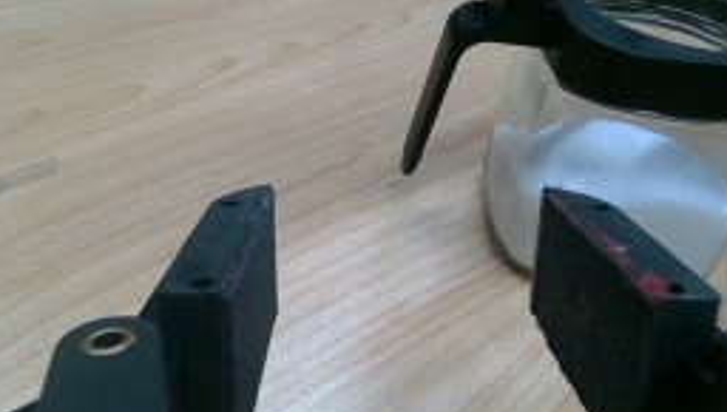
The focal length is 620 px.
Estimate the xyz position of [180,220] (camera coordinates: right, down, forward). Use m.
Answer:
(-0.061, 0.005, 0.204)

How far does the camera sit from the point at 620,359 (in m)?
0.069

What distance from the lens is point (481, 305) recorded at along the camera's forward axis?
7.51 inches

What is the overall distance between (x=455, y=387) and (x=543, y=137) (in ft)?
0.245

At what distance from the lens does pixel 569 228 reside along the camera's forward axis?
0.080 meters

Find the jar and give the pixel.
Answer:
(623, 166)

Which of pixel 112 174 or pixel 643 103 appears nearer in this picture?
pixel 643 103

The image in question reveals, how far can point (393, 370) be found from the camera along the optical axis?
6.64 inches

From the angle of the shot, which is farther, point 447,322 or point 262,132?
point 262,132

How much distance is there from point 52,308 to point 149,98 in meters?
0.117

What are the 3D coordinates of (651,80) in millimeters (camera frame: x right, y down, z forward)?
(70, -30, 150)

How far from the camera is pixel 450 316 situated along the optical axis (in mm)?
186

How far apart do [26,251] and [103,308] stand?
0.036m

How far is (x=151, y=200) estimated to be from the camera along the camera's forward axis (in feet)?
0.692

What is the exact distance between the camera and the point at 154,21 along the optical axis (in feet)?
1.047

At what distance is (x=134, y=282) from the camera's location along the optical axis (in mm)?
181

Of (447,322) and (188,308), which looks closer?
(188,308)

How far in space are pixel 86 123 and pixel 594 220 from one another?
21.7 cm
